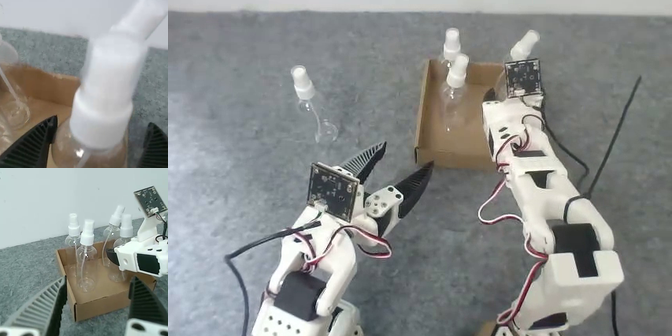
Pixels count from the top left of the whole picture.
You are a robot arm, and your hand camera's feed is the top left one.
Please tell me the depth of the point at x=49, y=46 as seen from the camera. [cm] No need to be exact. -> roughly 30 cm
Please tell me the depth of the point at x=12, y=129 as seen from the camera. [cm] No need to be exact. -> roughly 20 cm
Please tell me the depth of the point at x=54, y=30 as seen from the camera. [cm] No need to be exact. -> roughly 32 cm
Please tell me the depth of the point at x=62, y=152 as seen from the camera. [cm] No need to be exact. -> roughly 10 cm
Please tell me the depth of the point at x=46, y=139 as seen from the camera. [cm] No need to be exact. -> roughly 10 cm
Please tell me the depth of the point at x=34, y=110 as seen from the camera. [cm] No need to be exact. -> roughly 22 cm
